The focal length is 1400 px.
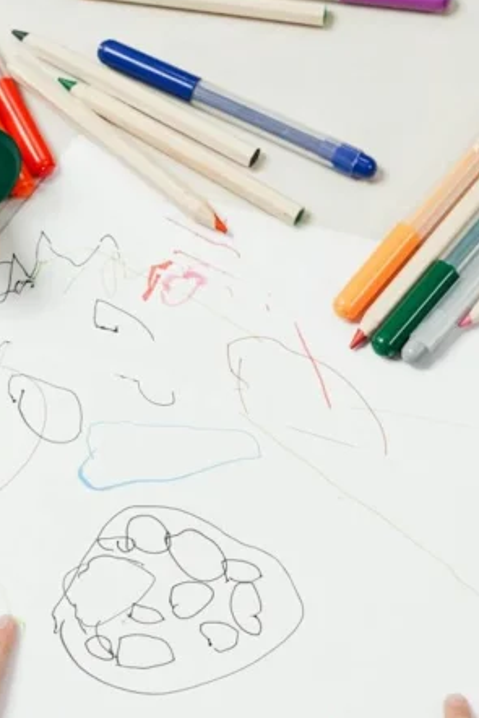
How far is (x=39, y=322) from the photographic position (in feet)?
2.24

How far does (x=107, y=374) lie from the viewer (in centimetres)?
67

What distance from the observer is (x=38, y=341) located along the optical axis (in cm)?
68

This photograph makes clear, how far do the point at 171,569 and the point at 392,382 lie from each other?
5.4 inches

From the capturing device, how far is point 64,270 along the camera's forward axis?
70cm

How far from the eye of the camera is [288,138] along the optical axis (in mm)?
718

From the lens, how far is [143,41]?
29.5 inches

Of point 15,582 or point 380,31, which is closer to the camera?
point 15,582

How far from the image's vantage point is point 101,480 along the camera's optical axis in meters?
0.64

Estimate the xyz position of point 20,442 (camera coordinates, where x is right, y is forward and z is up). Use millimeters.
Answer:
(-103, 653, -39)

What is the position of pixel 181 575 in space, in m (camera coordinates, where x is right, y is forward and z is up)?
(-0.03, 0.62, -0.10)

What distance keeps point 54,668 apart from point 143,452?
0.35 ft

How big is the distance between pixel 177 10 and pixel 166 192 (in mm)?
117

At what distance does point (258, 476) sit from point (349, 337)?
8 centimetres

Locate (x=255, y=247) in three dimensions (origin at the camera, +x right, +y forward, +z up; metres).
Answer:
(0.01, 0.70, 0.06)

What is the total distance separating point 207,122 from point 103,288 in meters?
0.11

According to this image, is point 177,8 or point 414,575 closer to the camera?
point 414,575

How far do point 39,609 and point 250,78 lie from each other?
302 mm

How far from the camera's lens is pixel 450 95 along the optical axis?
73 cm

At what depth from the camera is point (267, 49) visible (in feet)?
2.45

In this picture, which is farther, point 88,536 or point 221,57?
point 221,57
